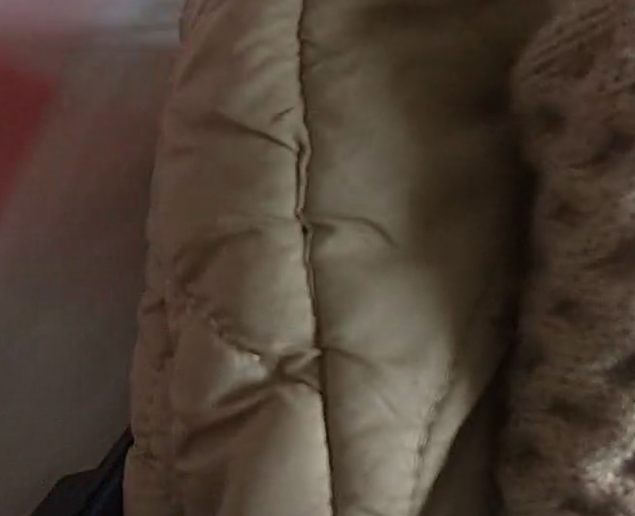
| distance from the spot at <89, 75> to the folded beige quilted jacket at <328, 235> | 11.0 centimetres |
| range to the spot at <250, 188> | 7.2 centimetres |
